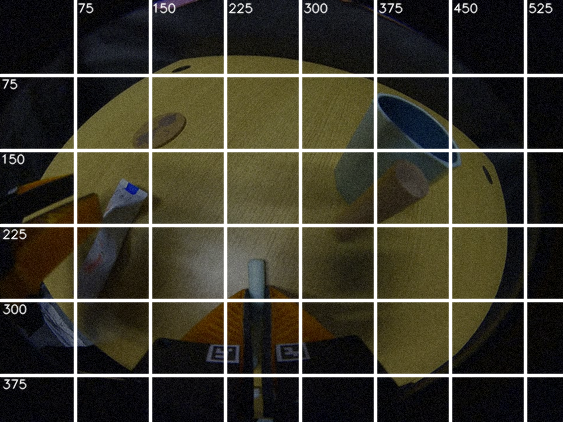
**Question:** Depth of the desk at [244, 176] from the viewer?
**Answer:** 17.6 cm, roughly.

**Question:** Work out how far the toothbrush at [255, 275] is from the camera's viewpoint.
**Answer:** 13.6 cm.

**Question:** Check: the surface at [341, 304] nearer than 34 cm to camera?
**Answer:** Yes

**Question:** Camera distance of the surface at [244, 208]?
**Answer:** Looks like 16.4 cm.

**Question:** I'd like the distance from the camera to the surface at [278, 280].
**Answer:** The camera is 14.3 cm from the surface at [278, 280].

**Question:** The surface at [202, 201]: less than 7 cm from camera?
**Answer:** No

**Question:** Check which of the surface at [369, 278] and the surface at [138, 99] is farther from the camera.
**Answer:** The farther one is the surface at [138, 99].

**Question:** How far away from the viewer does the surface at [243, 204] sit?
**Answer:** About 16.5 cm.

